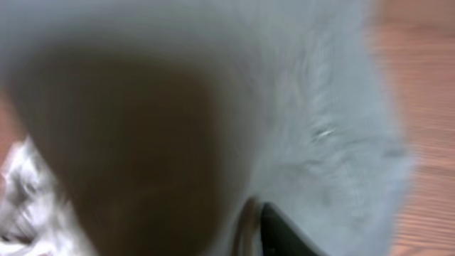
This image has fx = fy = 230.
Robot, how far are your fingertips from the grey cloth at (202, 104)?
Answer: around 189mm
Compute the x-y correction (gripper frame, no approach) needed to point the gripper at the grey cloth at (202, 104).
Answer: left by 29mm and down by 21mm
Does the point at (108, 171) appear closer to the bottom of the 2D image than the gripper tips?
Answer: no
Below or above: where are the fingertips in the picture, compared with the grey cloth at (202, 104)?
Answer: below
